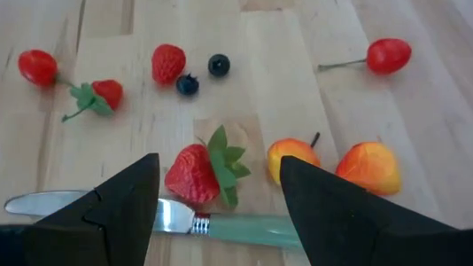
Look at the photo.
Is the gap between the fingertips and the green leafy cap at pixel (220, 165) smaller than 83 mm?
A: No B: Yes
B
